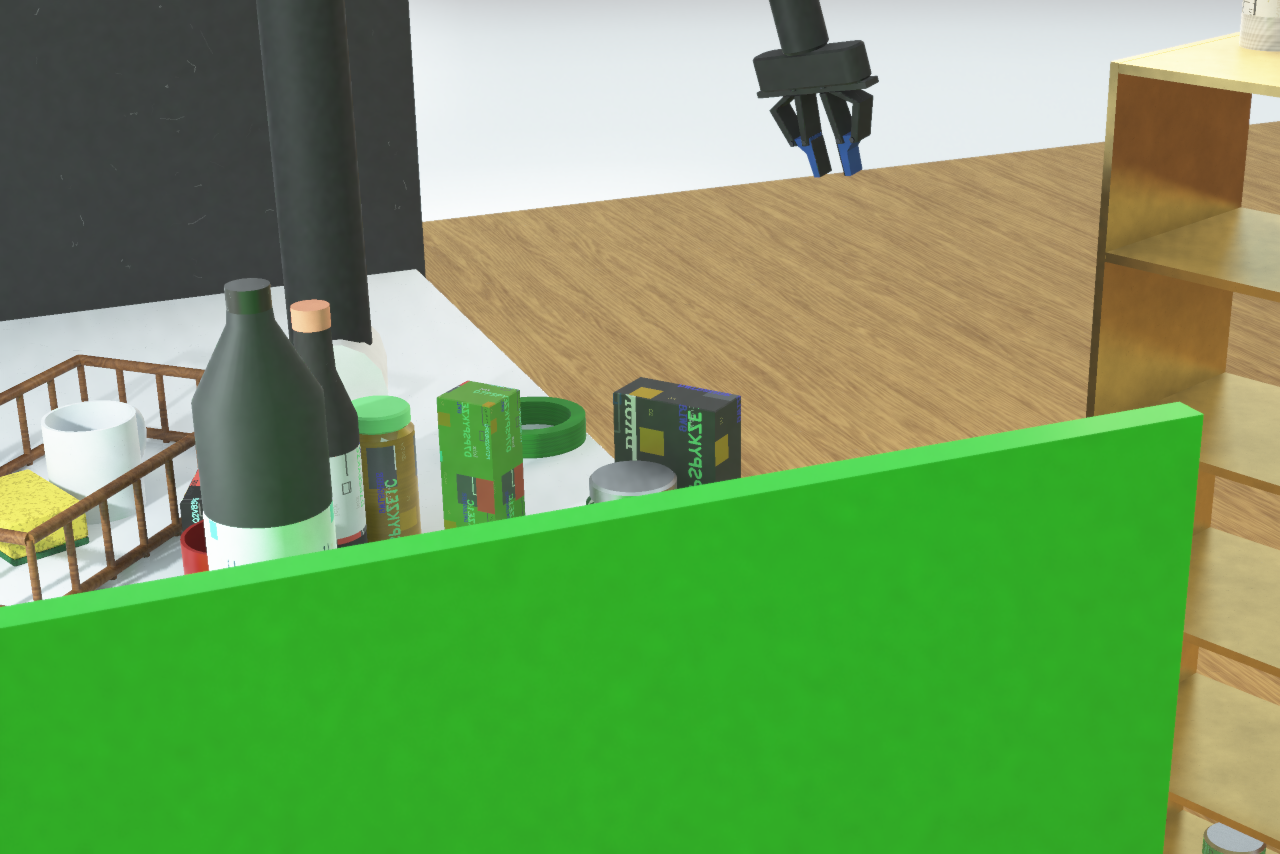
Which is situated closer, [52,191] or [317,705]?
[317,705]

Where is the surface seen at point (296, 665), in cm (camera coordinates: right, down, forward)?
(-14.7, 10.2, 82.3)

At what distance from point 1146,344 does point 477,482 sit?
1.314 metres

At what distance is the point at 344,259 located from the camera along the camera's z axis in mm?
1609

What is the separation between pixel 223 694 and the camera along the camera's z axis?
81.4cm

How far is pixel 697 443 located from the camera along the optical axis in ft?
4.656

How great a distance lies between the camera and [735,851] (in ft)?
3.103

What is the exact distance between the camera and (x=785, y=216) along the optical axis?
19.899 feet

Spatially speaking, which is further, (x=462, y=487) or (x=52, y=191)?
(x=52, y=191)

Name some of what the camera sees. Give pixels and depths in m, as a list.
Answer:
- mug (95,451): 1.652 m
- jar (388,467): 1.571 m

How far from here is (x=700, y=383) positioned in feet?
15.194

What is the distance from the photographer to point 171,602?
2.598ft

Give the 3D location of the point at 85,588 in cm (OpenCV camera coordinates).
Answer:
(-44.3, 12.9, 153.1)

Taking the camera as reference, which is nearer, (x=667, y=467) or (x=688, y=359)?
(x=667, y=467)

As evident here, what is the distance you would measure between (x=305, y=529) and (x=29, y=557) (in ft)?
0.986

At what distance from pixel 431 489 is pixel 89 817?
929mm

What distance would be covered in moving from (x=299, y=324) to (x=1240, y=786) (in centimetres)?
152.9

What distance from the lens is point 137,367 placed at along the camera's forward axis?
1.831 meters
